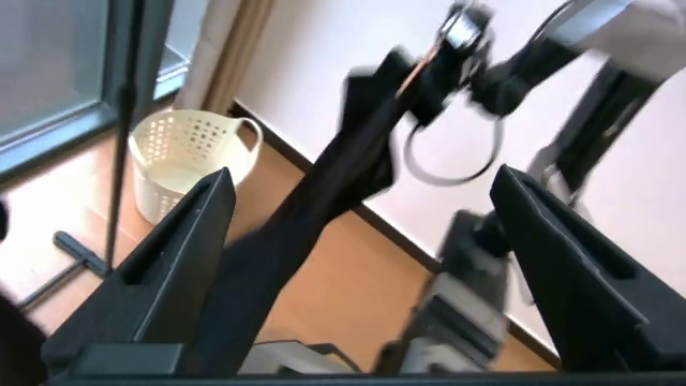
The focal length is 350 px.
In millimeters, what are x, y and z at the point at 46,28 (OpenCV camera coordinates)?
(-881, -496, 1032)

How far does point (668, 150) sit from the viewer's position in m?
1.203

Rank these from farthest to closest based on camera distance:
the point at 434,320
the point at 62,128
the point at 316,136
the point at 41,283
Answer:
the point at 316,136 > the point at 62,128 > the point at 41,283 > the point at 434,320

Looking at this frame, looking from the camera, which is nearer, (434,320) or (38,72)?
(434,320)

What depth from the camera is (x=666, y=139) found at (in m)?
1.190

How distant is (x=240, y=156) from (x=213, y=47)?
405mm

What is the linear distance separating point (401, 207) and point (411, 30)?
83.6cm

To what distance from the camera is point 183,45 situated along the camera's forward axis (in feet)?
5.311

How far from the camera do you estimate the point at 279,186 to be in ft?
5.652

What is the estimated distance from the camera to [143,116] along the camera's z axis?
1409 mm

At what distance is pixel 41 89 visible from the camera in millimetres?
1163

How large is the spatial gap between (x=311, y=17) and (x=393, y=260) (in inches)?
48.23

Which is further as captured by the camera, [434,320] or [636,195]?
[636,195]

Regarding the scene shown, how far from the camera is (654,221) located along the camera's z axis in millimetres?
1345

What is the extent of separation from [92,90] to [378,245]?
4.739 feet

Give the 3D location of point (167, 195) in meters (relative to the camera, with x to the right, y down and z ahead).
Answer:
(-0.540, 0.007, 1.085)

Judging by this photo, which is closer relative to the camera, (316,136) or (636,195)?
(636,195)

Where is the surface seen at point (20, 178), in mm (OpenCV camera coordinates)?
(-1085, -50, 1167)

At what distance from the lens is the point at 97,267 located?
111.0 centimetres

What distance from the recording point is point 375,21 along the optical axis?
1.347m

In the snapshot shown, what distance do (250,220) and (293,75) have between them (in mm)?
687

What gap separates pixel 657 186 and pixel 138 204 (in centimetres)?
191.0

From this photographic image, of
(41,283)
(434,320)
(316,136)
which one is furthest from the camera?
(316,136)
